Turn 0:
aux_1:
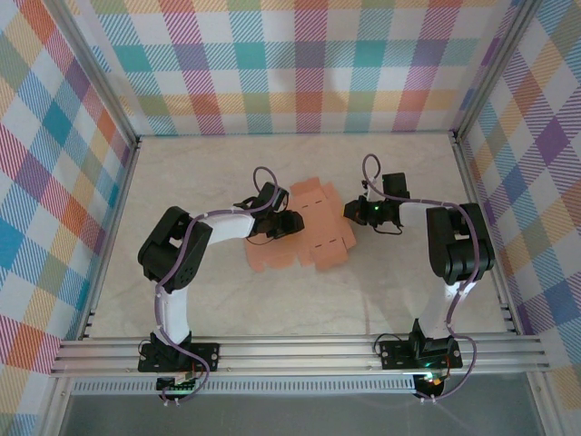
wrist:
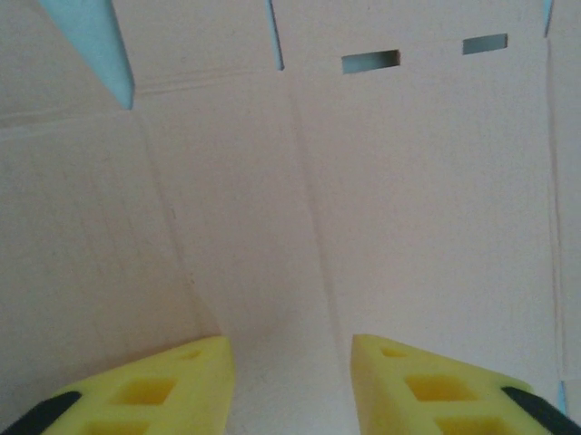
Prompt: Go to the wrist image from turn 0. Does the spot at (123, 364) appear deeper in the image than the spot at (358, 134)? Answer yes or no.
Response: No.

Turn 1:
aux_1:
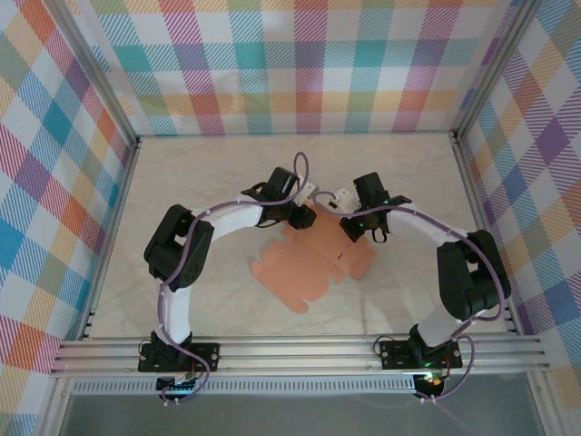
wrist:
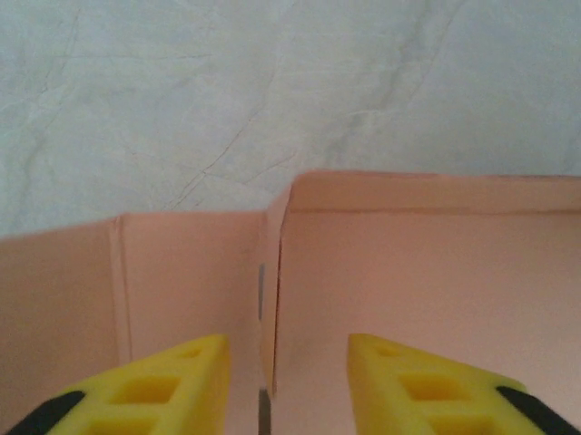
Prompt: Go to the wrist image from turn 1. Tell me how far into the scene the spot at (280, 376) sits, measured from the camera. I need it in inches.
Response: 5.2

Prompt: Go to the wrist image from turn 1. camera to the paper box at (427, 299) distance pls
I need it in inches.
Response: 5.8

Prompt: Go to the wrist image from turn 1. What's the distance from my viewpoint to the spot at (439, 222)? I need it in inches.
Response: 6.1

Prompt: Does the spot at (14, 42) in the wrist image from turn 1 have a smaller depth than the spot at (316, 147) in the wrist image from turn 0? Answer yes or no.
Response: No.

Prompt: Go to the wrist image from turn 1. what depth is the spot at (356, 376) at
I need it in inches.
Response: 3.4

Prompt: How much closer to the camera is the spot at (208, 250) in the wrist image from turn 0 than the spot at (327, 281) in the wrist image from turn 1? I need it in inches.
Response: 2.2

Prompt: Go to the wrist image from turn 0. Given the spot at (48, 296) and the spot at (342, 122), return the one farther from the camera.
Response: spot at (342, 122)

